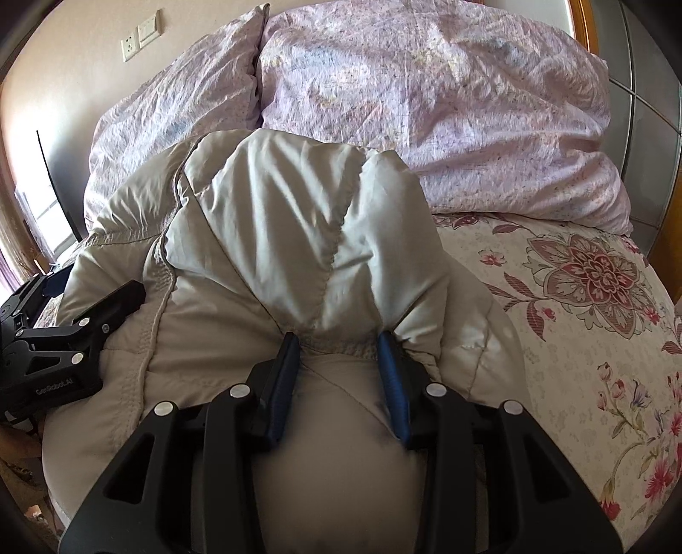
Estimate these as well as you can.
What depth would a depth sensor at the camera report for the spot at [215, 75]?
10.9in

For the log: distance between the spot at [215, 75] and the spot at [406, 214]?
15.6in

Depth check: is the spot at [406, 214] in front of the spot at [433, 89] from the camera's point of view?
yes

